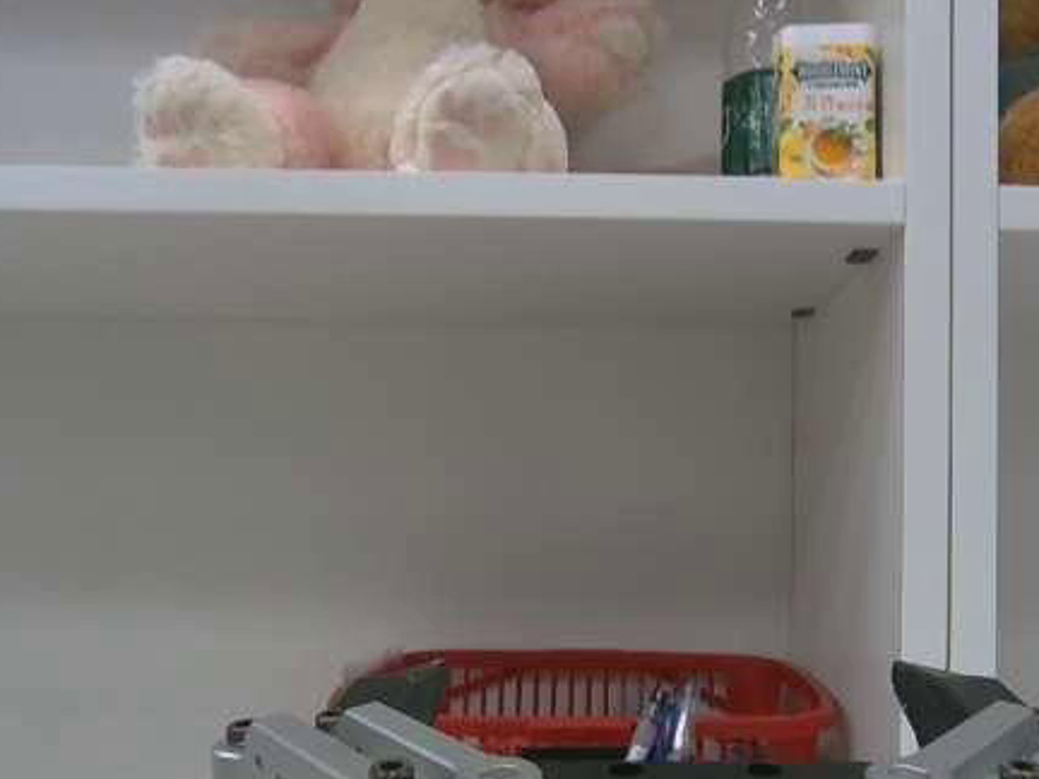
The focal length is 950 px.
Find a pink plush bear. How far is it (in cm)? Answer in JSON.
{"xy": [479, 25], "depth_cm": 49.6}
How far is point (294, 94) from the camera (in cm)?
44.9
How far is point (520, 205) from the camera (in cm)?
37.3
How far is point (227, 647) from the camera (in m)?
0.605
